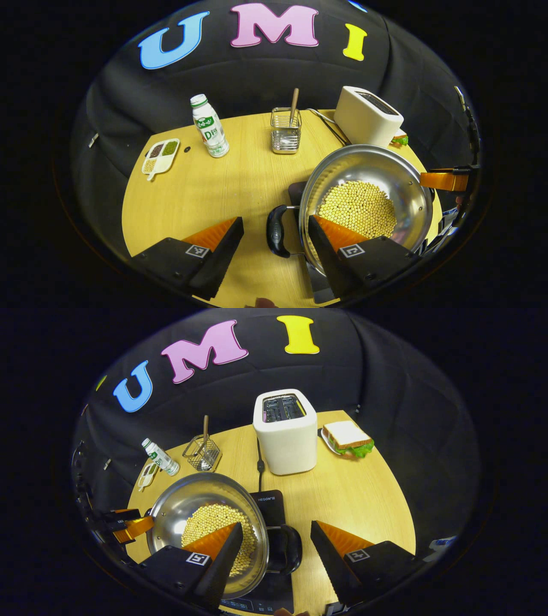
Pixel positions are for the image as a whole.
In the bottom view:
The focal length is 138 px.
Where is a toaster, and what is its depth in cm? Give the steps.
Location: (286, 432)
Endpoints: (257, 437), (317, 426)
Apparent size = √((317 − 257)² + (437 − 426)²) = 61 px
Real size ≈ 10.9 cm
Depth = focal length × real size / apparent size = 138 × 10.9 / 61 = 24.7 cm
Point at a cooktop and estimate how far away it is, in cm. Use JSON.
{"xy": [270, 509], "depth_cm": 24.4}
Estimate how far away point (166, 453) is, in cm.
41.2
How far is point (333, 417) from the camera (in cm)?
47.8
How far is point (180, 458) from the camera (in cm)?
52.0
